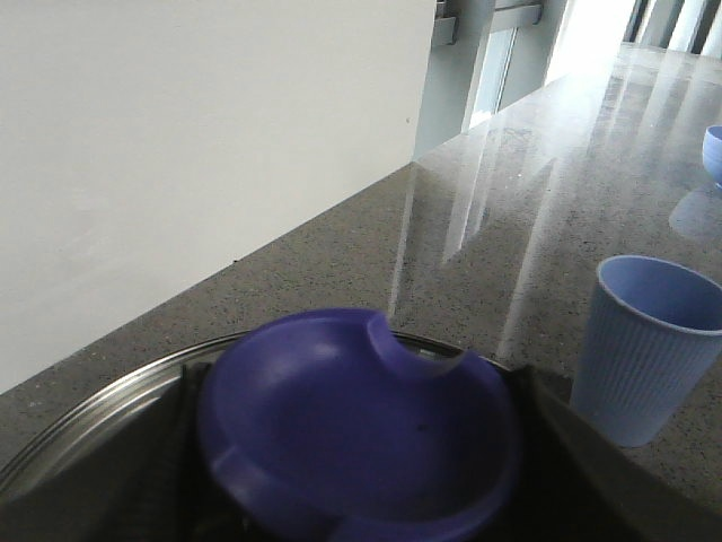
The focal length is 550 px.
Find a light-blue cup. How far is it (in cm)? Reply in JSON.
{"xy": [652, 339], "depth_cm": 32.1}
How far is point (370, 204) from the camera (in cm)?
64.6
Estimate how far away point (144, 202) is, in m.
0.397
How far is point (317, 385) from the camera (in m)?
0.109
